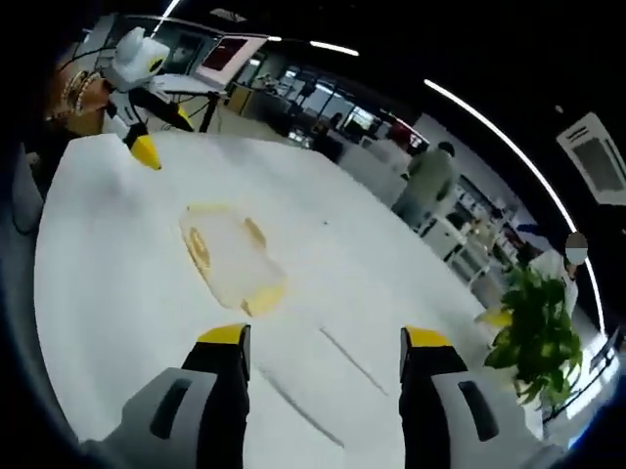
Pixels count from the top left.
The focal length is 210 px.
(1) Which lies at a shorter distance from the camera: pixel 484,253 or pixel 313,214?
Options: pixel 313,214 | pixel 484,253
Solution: pixel 313,214
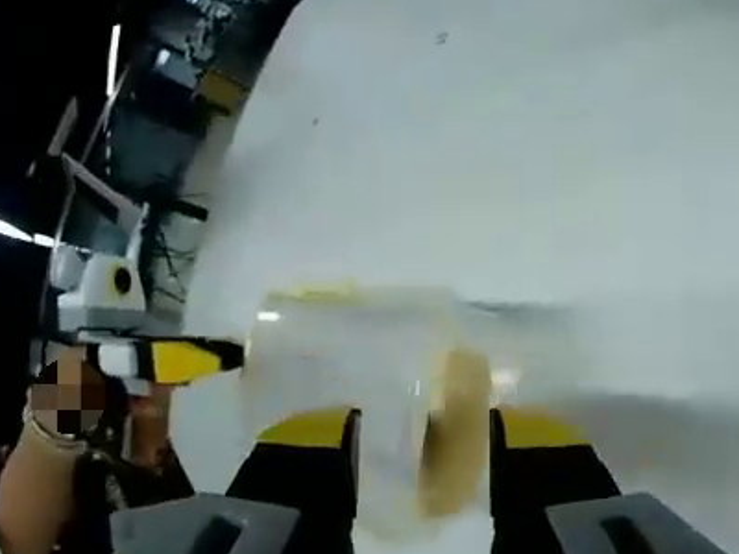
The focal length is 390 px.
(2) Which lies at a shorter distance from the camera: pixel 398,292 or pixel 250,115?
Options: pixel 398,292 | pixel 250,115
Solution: pixel 398,292
